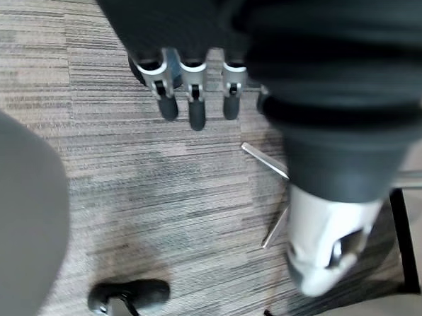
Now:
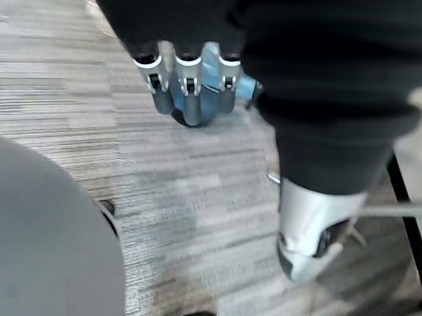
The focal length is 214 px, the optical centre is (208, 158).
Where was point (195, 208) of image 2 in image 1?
[155, 175]
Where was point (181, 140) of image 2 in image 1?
[145, 103]
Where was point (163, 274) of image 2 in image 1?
[115, 240]
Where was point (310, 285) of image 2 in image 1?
[279, 258]
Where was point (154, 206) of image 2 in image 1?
[109, 170]
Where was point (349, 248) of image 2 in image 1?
hidden
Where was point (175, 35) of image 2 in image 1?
on the gripper
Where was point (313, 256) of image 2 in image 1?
on the gripper
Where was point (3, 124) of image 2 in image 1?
out of view
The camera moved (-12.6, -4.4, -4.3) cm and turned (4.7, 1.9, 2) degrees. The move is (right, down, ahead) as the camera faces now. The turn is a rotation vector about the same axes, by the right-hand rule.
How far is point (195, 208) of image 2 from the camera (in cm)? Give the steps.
Match in image 1: (155, 175)
Lens distortion: small
Without the rotation = (155, 175) rotated by (-4.7, -1.9, -2) degrees = (148, 195)
Parallax in x = 148 - 195 = -47 px
Pixels from centre = 148 - 208 = -60 px
Depth = (focal length · move right - pixels from centre · move ahead) / parallax = (214 · (-12.6) - (-60) · (-4.3)) / (-47) = (-2696.4 - 258) / (-47) = -2954.4 / (-47) = 62.9 cm
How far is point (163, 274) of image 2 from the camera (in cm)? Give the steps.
Match in image 1: (115, 240)
Lens distortion: small
Without the rotation = (115, 240) rotated by (-4.7, -1.9, -2) degrees = (106, 266)
Parallax in x = 106 - 163 = -57 px
Pixels from centre = 106 - 208 = -102 px
Depth = (focal length · move right - pixels from centre · move ahead) / parallax = (214 · (-12.6) - (-102) · (-4.3)) / (-57) = (-2696.4 - 438.6) / (-57) = -3135 / (-57) = 55.0 cm
